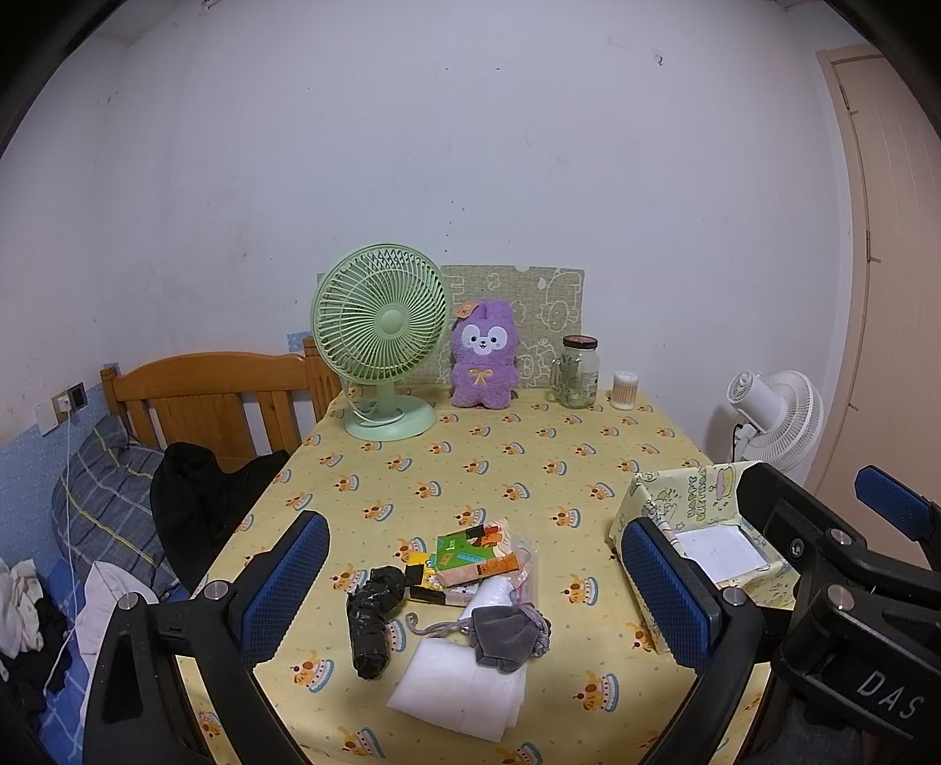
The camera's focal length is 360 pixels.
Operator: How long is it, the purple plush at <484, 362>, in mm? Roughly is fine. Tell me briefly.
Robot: 225 millimetres end to end.
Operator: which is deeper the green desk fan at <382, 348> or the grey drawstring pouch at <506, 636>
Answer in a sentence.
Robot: That would be the green desk fan.
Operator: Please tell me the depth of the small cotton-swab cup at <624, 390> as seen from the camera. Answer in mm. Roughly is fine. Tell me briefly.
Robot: 718 millimetres, roughly.
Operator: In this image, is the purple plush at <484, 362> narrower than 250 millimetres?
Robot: Yes
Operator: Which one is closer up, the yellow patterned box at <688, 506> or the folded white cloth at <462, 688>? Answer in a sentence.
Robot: It's the folded white cloth.
